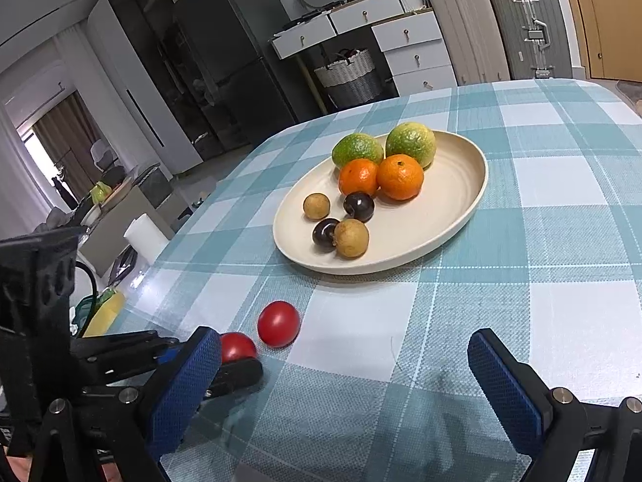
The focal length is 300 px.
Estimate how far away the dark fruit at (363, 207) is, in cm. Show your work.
Physical size: about 2.7 cm
Edges: (346, 196), (373, 214)
Size in the image = sqrt((373 - 346)^2 + (214 - 196)^2) = 32 px
Distance from the camera = focal length * physical size / size in the image = 300 * 2.7 / 32 = 25.3 cm
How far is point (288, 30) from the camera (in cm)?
149.6
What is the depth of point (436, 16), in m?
1.166
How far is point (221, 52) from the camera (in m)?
1.767
